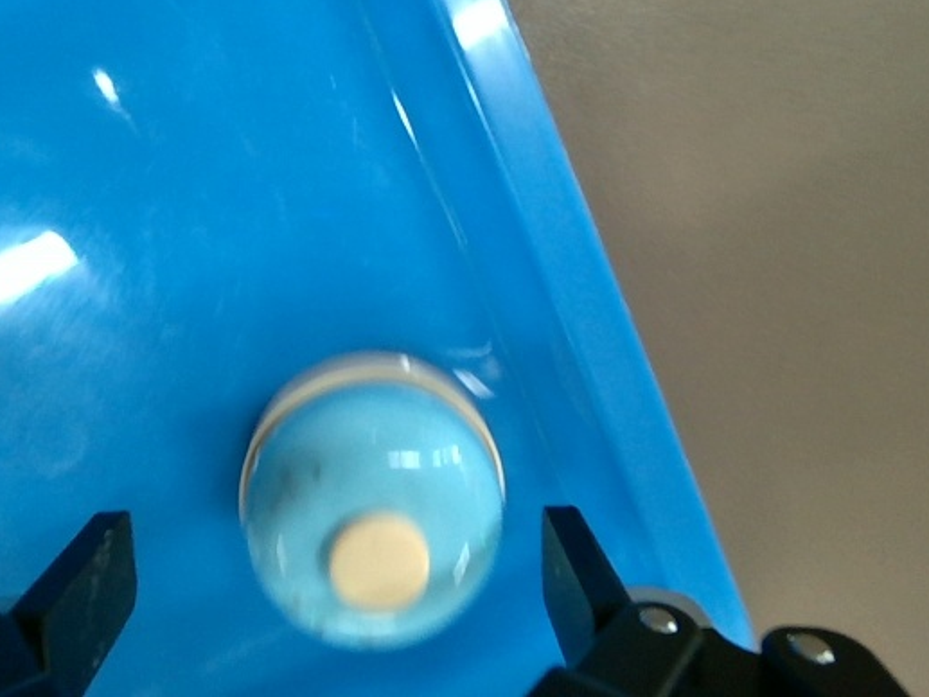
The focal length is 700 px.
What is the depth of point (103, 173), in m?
0.167
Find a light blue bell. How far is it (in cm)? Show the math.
Location: (371, 527)
Edge pixels: (372, 354), (372, 647)
Size in pixels = 647 - 354 = 293 px
Physical size ≈ 6.5 cm
Distance from the camera = focal length * physical size / size in pixels = 700 * 6.5 / 293 = 15.5 cm
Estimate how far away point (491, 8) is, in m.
0.136
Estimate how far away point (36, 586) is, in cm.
11.8
